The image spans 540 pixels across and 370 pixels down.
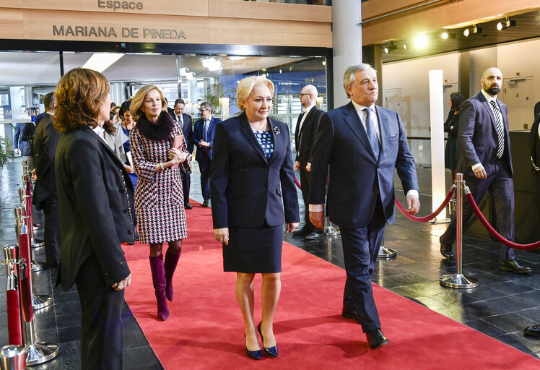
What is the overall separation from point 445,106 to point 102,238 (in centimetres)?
1546

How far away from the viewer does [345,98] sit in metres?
12.0

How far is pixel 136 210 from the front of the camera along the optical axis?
4492 mm

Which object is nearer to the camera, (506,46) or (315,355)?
(315,355)

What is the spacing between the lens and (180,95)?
11562 millimetres

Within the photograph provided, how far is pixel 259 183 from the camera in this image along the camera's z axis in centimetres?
358

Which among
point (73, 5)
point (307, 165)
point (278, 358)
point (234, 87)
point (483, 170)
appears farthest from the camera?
point (234, 87)

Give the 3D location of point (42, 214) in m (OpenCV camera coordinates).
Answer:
(-4.22, 0.56, 10.45)

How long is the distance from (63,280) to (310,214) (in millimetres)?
1726

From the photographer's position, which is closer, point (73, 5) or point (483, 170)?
point (483, 170)

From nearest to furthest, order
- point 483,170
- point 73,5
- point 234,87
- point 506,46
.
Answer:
point 483,170, point 73,5, point 234,87, point 506,46

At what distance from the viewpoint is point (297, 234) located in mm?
7602

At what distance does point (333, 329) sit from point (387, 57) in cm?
1387

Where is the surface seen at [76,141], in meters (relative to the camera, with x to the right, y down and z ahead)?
(-0.87, -0.20, 2.52)

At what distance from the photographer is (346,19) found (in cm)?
1168

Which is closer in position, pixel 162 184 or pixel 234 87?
pixel 162 184

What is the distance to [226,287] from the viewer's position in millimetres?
5293

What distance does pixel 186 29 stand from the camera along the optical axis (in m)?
10.9

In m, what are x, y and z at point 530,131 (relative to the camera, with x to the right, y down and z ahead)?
(2.46, -0.50, 5.29)

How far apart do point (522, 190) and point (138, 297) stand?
14.8 feet

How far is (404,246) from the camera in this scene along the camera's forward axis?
22.6 ft

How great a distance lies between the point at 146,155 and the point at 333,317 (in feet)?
6.41

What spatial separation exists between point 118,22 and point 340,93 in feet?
15.6
